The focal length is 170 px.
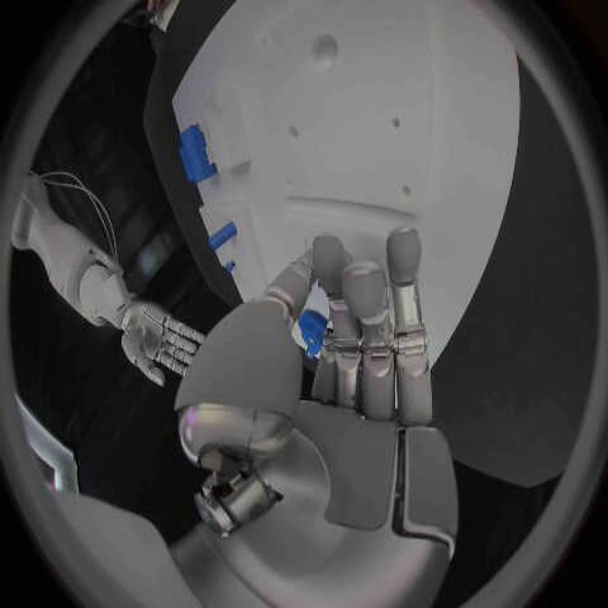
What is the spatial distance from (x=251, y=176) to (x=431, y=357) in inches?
9.25

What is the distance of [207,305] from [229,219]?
1.000 metres

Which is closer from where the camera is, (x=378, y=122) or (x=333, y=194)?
(x=378, y=122)

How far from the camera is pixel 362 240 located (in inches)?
4.58

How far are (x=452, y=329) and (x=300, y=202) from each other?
0.511ft

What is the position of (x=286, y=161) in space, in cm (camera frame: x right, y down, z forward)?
(-1.6, -8.9, 11.4)

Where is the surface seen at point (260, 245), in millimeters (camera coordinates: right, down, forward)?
(-60, -62, 211)

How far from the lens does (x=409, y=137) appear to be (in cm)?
6.3

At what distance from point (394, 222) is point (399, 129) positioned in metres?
0.047

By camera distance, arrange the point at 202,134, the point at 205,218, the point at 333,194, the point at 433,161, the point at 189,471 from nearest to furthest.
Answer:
the point at 433,161
the point at 333,194
the point at 202,134
the point at 205,218
the point at 189,471

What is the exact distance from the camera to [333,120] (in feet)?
0.261

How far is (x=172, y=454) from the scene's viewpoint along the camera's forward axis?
19.59 inches

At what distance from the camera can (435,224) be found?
84 millimetres

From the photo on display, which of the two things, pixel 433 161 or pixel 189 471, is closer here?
pixel 433 161

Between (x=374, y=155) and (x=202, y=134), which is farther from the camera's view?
(x=202, y=134)

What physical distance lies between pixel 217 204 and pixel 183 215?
0.301 metres

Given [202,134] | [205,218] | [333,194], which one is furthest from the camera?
[205,218]

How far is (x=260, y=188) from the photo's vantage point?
154 millimetres

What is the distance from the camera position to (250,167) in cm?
14.7

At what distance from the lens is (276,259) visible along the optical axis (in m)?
0.207

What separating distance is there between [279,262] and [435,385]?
0.228 meters

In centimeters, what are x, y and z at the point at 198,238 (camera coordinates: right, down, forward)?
(-29.9, -14.6, 40.1)

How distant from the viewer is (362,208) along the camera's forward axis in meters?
0.107
